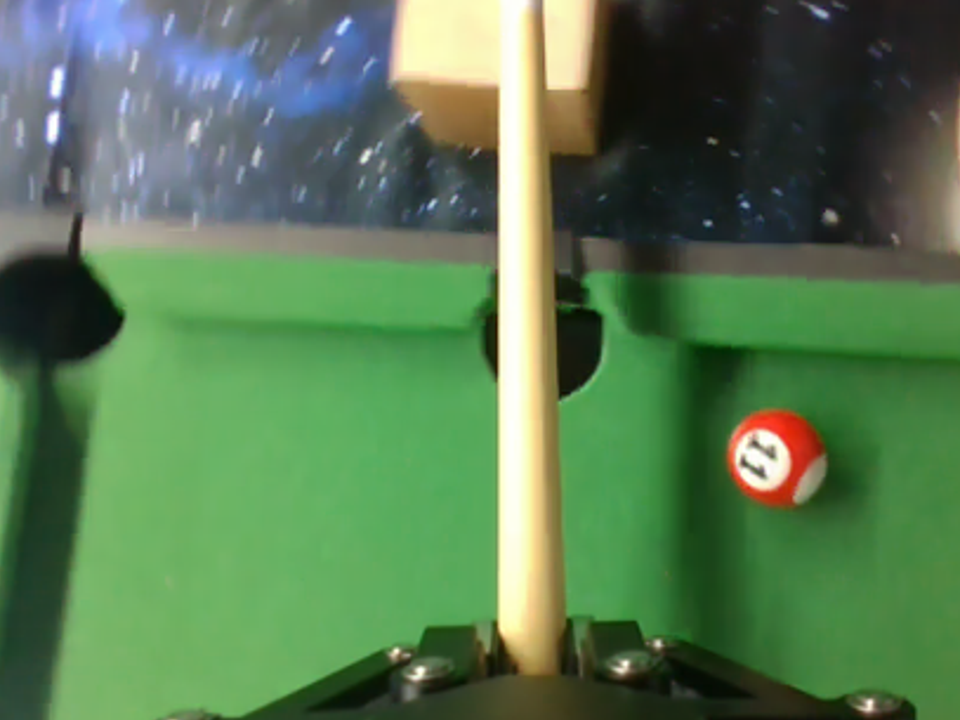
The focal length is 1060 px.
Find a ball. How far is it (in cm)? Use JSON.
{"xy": [774, 452], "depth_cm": 27.2}
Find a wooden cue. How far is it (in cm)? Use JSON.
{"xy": [529, 546], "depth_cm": 17.1}
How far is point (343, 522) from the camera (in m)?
0.300
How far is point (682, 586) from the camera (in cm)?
29.2
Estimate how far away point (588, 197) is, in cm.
36.4
